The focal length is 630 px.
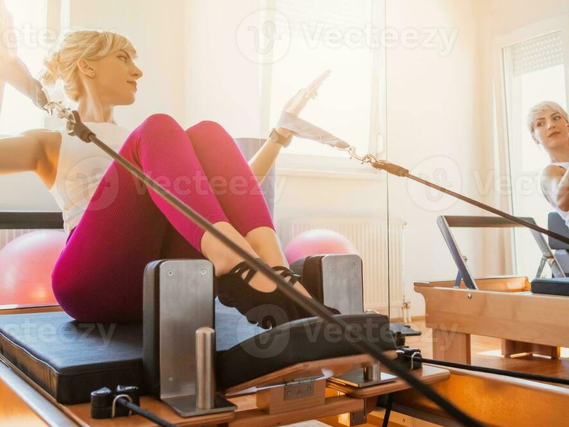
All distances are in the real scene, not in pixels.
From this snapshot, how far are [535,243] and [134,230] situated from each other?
1.15m

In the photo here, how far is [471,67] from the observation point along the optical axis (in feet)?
6.77

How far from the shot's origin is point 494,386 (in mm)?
1067

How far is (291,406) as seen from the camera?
98cm

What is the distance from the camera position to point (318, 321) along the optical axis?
0.91 metres

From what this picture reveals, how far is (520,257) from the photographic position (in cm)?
184

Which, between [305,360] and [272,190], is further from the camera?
[272,190]

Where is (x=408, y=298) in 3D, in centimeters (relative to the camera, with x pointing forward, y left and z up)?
(248, -49, -34)

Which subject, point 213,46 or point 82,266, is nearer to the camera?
point 82,266

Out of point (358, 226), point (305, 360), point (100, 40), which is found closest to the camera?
point (305, 360)

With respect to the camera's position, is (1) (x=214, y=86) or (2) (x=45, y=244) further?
(1) (x=214, y=86)

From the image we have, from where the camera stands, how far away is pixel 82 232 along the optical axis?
1314mm

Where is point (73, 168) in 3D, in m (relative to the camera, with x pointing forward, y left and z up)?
(1.55, 0.52, 0.11)

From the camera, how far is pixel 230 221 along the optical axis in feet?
4.02

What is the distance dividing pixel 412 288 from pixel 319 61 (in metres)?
1.64

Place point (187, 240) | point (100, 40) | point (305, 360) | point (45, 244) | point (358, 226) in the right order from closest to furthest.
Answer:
1. point (305, 360)
2. point (187, 240)
3. point (100, 40)
4. point (45, 244)
5. point (358, 226)

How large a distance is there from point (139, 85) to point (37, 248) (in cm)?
121

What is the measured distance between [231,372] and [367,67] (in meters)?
2.28

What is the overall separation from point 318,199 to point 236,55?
0.95 metres

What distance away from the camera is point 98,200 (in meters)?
1.28

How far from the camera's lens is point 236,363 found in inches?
37.5

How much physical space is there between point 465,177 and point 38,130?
51.5 inches

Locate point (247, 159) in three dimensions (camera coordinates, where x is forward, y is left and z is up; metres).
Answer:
(2.95, 0.17, 0.25)
